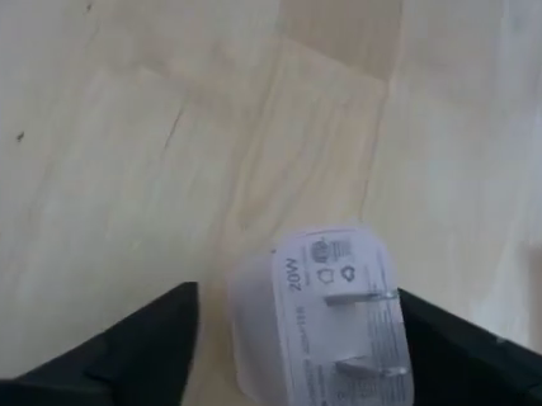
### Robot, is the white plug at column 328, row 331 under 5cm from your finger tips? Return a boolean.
true

